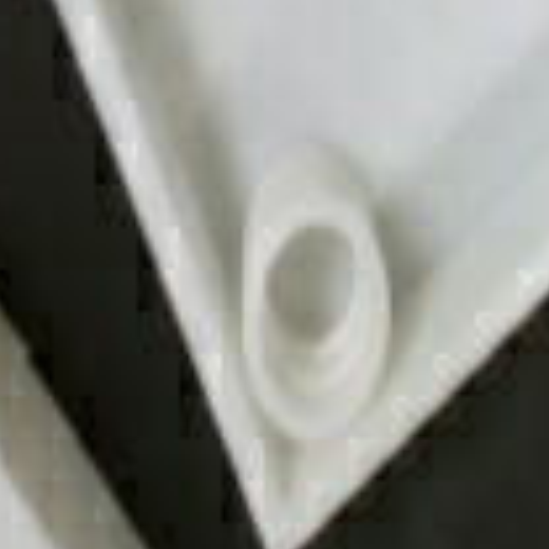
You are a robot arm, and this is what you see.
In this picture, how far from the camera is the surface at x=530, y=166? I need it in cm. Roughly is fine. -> The depth is 21cm.
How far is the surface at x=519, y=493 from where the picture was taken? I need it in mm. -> It's 227mm away.
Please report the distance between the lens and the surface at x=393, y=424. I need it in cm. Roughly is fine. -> 19cm.
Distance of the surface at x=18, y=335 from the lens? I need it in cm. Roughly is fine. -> Maybe 21cm.
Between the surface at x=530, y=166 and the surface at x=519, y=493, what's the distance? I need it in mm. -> Roughly 54mm in a straight line.
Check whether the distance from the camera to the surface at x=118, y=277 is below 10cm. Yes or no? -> no
